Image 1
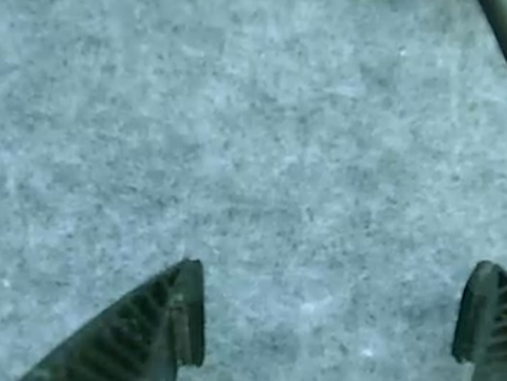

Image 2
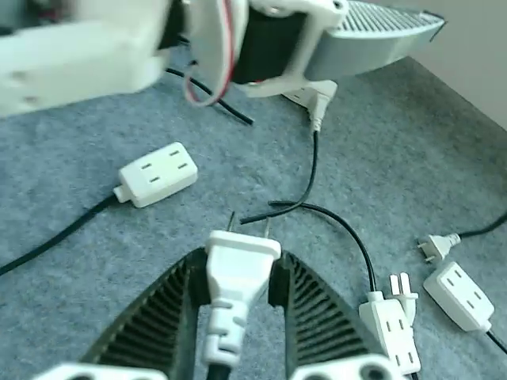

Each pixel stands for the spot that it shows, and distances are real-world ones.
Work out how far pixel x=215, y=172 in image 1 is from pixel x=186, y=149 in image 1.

0.7 centimeters

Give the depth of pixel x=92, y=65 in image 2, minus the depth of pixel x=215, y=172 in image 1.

-2.5 centimeters

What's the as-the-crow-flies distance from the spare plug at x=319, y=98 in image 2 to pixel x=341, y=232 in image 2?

12.4 centimeters

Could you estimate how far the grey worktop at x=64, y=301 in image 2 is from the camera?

21.3 centimeters

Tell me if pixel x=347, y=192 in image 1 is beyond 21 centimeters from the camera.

no

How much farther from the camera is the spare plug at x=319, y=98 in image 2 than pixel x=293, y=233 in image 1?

19.9 centimeters

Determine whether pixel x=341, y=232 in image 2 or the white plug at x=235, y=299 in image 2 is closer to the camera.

the white plug at x=235, y=299 in image 2

